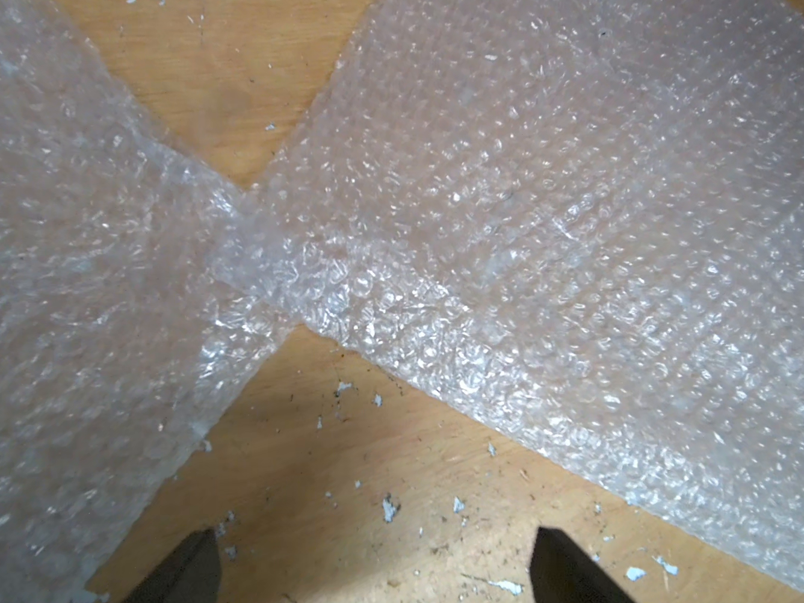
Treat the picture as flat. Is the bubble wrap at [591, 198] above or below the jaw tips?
Above.

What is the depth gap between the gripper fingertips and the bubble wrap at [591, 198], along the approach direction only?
~133 mm.

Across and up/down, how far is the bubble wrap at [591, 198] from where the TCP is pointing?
Right: 110 mm / up: 49 mm.

